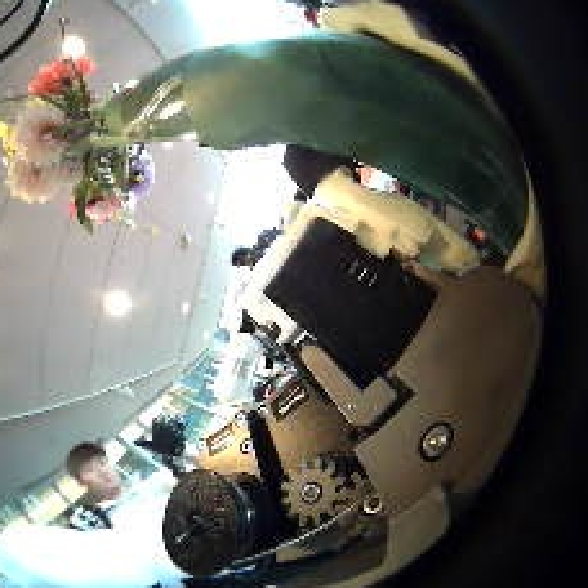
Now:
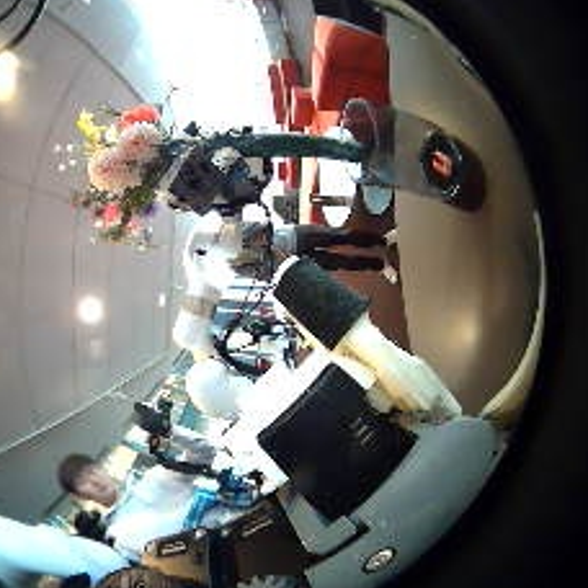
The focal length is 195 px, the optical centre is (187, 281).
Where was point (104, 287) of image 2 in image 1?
[134, 286]
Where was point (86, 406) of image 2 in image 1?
[93, 394]
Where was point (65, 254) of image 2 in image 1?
[106, 245]
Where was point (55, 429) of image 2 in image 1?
[57, 410]
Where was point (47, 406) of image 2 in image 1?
[57, 386]
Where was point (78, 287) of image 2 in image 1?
[111, 279]
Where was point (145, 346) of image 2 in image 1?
[161, 349]
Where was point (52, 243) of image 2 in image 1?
[95, 233]
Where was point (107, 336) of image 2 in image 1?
[128, 331]
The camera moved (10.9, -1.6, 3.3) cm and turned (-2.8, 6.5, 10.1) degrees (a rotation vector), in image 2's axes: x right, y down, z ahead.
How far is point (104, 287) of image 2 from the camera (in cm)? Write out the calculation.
In image 1: (134, 286)
Lens distortion: small
With the camera's turn undone = (134, 286) rotated by (2.8, -6.5, -10.1) degrees = (111, 288)
Shift in x = 111 - 104 = 7 px, too small to triangulate
Depth ≈ 230.3 cm
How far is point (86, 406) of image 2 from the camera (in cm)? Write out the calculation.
In image 1: (93, 394)
Lens distortion: too large to triangulate
Depth ≈ 202.5 cm
